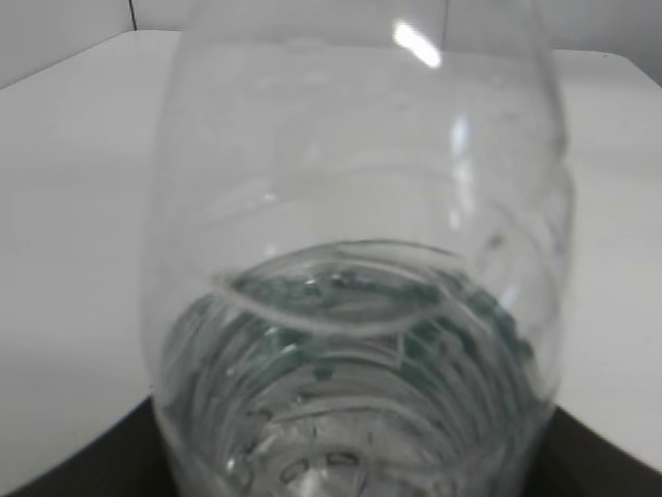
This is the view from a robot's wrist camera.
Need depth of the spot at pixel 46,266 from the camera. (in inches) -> 9.5
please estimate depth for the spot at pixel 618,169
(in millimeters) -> 338
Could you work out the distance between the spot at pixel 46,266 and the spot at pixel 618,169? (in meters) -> 0.342
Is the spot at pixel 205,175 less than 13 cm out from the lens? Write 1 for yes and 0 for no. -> 0
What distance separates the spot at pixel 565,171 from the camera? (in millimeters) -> 328
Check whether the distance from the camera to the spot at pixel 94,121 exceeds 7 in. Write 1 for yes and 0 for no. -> 1
